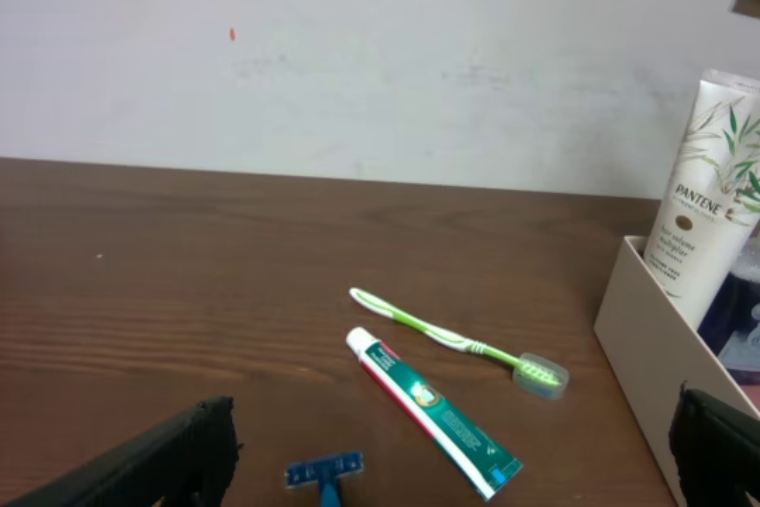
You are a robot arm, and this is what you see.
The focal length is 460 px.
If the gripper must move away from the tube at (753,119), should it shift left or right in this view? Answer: left
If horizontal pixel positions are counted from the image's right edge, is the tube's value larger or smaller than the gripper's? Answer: smaller
